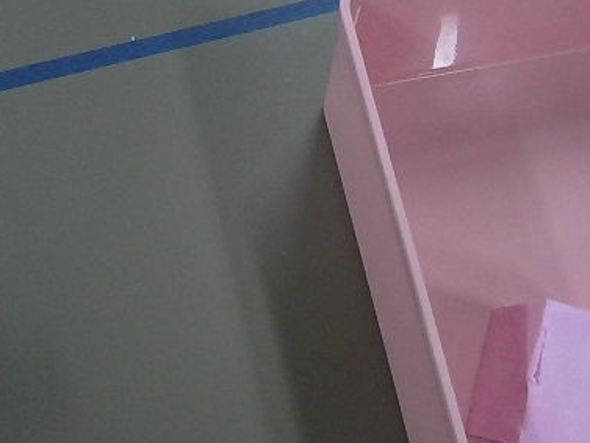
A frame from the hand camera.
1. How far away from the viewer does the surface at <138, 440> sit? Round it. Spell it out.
Thirteen inches
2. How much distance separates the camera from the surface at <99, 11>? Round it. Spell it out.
Fifteen inches
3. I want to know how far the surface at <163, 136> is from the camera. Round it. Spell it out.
Fifteen inches
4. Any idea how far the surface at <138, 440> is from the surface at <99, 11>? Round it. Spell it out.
Eight inches
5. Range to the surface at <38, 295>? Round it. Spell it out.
Fourteen inches
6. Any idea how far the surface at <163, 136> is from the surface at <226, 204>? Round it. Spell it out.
Two inches
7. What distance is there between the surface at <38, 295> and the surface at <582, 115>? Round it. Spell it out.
Twelve inches
